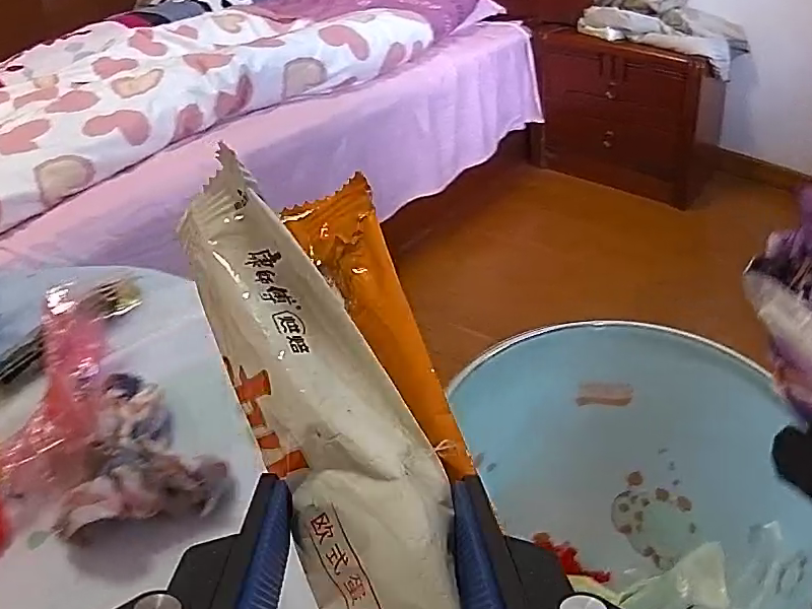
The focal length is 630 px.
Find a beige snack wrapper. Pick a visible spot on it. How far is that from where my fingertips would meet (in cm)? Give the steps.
Where the fingertips would meet: at (367, 503), depth ≈ 13.1 cm
Beige snack wrapper: at (328, 445), depth ≈ 11.2 cm
Forward = object depth - fingertip depth = 11.2 - 13.1 = -1.9 cm
Right of the fingertips ≈ -0.7 cm
Down from the fingertips ≈ -1.6 cm
Total distance = sqrt(forward^2 + right^2 + down^2) = sqrt((-1.9)^2 + (-0.7)^2 + (-1.6)^2) = 2.6 cm
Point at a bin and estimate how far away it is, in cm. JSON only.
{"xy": [531, 424], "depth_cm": 37.6}
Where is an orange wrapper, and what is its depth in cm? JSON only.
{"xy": [368, 282], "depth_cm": 13.7}
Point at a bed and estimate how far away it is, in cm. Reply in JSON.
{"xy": [165, 120], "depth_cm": 106.2}
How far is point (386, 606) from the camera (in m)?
0.10
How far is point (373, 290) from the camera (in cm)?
13.6
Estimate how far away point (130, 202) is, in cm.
96.9
